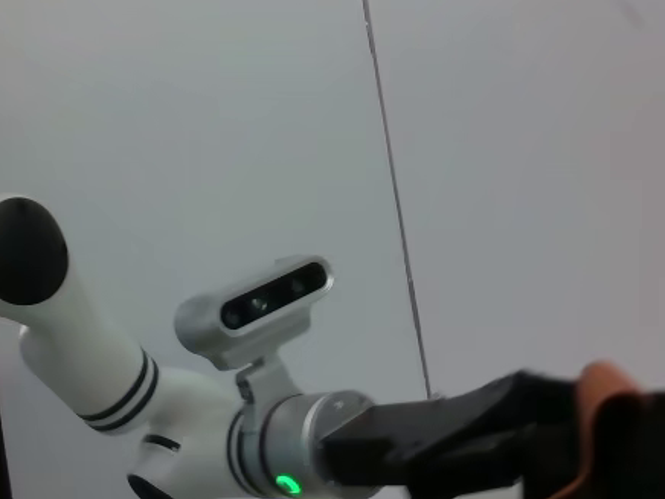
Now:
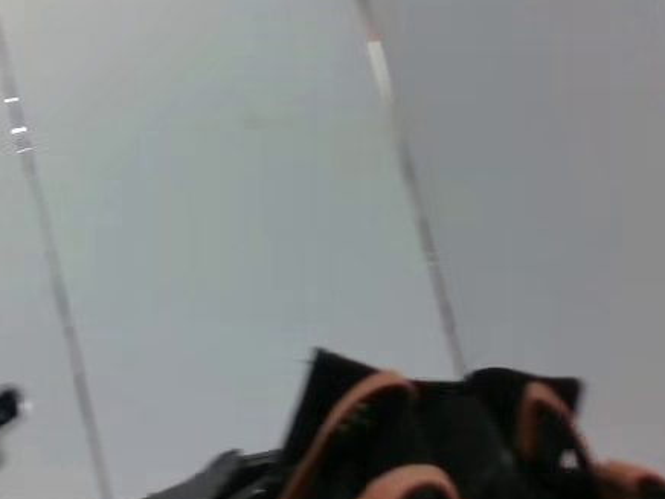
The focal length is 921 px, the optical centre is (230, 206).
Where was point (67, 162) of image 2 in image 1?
[420, 62]
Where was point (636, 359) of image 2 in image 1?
out of view
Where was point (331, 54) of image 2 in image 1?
out of view
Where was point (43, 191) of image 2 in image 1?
[392, 93]
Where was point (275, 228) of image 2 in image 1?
[657, 141]
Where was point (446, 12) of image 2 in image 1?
out of view
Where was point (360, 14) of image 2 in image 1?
out of view
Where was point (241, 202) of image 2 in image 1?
[617, 110]
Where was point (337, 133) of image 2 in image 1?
out of view
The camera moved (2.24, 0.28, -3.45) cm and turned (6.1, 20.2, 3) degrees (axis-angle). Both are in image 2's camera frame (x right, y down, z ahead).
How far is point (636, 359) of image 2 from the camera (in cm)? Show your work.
Same point in image 1: out of view, so can't triangulate
Depth ≈ 86.1 cm
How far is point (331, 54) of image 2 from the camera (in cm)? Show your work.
Same point in image 1: out of view, so can't triangulate
Depth ≈ 96.0 cm
